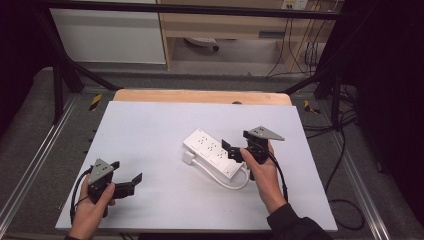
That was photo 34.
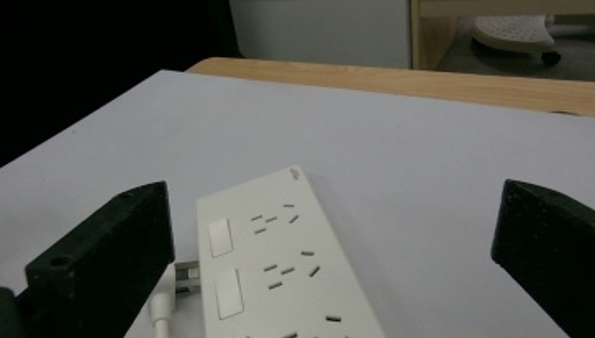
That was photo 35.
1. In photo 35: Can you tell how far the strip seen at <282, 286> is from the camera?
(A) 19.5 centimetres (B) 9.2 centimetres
A
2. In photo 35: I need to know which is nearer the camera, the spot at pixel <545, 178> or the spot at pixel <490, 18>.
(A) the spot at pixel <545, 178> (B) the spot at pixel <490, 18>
A
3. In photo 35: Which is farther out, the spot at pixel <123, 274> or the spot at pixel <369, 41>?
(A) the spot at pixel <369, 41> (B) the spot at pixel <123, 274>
A
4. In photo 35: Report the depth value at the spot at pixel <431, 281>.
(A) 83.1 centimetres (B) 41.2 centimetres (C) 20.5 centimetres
C
